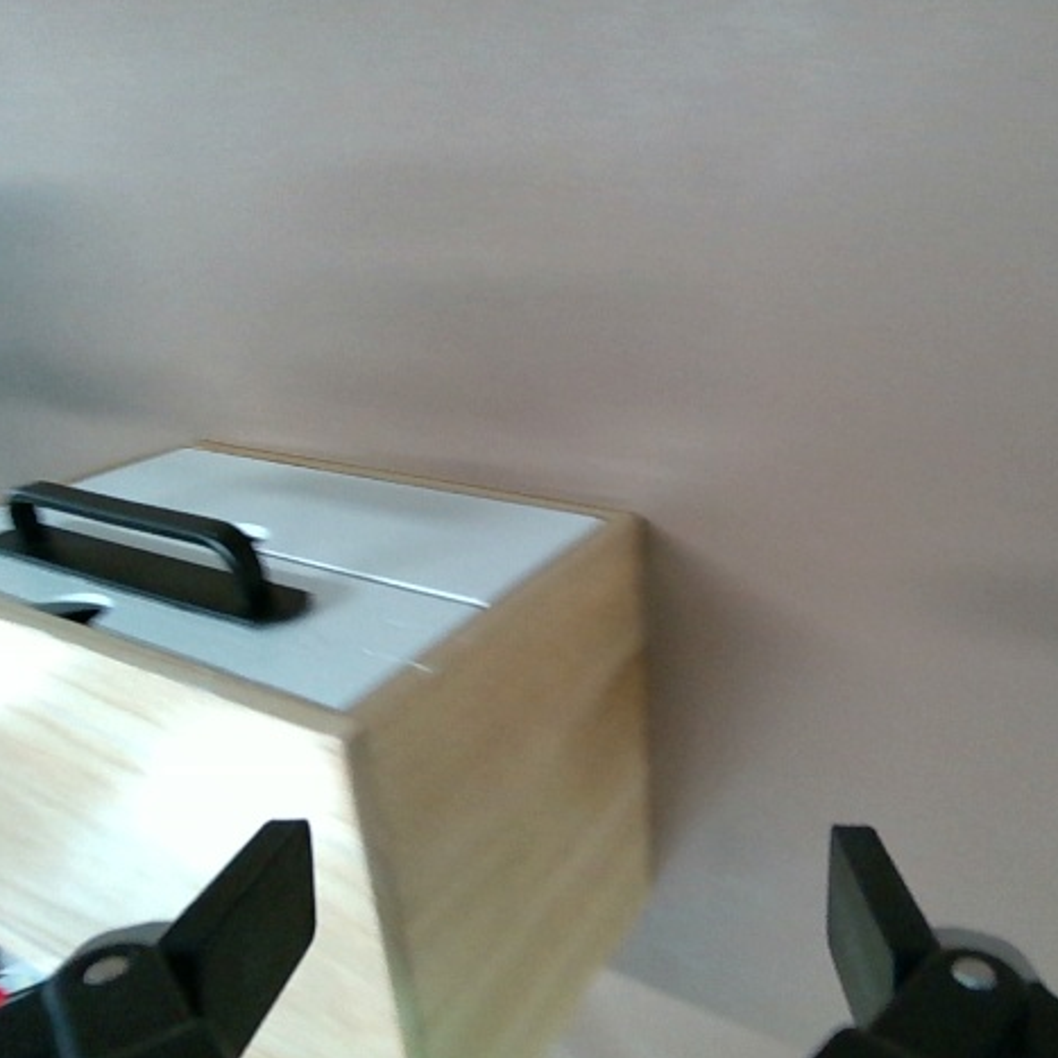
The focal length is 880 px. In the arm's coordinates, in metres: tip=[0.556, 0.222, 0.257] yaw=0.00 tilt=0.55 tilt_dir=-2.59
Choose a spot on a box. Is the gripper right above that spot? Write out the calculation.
Box: at (447, 707)
Going straight down, the gripper lands at: (881, 458)
Offset right in the picture ≈ -0.119 m
Offset up in the picture ≈ -0.068 m
Picture right, in the arm's axes = (cos(yaw), sin(yaw)) = (cos(0.00), sin(0.00)) = (1.000, 0.000)
Picture up, in the arm's axes = (-sin(yaw), cos(yaw)) = (0.000, 1.000)
Move = offset right × picture right + offset up × picture up = -0.119 × (1.000, 0.000) + (-0.068) × (0.000, 1.000) = (-0.119, -0.068) m
Goal = tip + move = (0.556, 0.222) + (-0.119, -0.068) = (0.437, 0.154) m
Length of the move = √((-0.119)² + (-0.068)²) = 0.137 m
Lined up (within 0.02 m)? 0.137 ≥ 0.02, so no
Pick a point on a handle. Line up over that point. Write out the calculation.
Handle: at (241, 594)
Going straight down, the gripper lands at: (881, 458)
Offset right in the picture ≈ -0.213 m
Offset up in the picture ≈ -0.039 m
Picture right, in the arm's axes = (cos(yaw), sin(yaw)) = (cos(0.00), sin(0.00)) = (1.000, 0.000)
Picture up, in the arm's axes = (-sin(yaw), cos(yaw)) = (0.000, 1.000)
Move = offset right × picture right + offset up × picture up = -0.213 × (1.000, 0.000) + (-0.039) × (0.000, 1.000) = (-0.213, -0.039) m
Goal = tip + move = (0.556, 0.222) + (-0.213, -0.039) = (0.343, 0.183) m
Length of the move = √((-0.213)² + (-0.039)²) = 0.217 m
Lined up before the move (within 0.02 m)? 0.217 ≥ 0.02, so no
